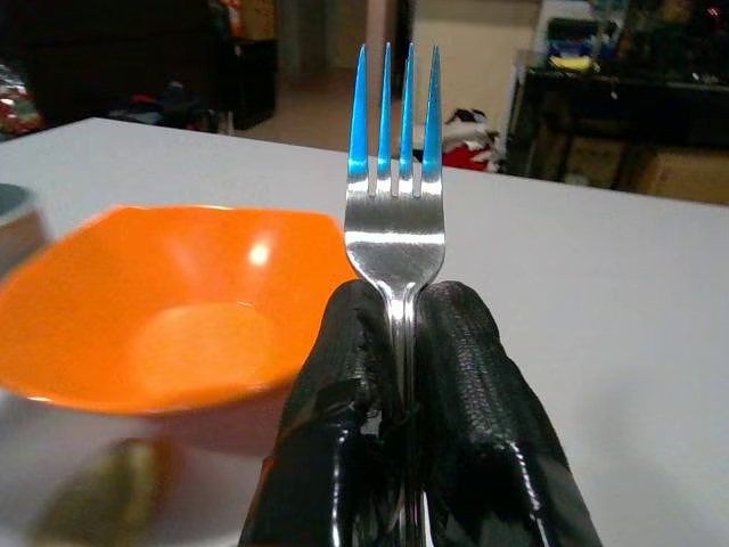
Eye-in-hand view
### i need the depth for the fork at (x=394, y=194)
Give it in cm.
12.0

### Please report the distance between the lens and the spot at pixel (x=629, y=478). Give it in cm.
23.9

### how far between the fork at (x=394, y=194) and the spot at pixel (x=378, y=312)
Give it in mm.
49

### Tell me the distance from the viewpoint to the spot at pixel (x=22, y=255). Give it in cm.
26.2

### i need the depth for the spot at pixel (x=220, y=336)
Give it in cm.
29.8

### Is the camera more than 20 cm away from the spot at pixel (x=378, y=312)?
No

